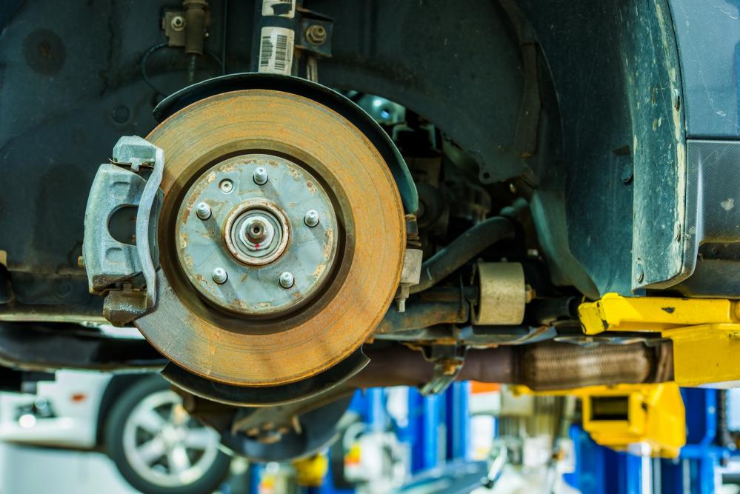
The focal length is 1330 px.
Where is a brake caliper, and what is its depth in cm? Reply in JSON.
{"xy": [124, 229], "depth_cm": 132.0}
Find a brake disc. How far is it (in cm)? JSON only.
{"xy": [270, 238], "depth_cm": 135.4}
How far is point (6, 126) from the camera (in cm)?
157.5
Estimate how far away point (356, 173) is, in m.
1.40
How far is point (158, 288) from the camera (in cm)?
135.3
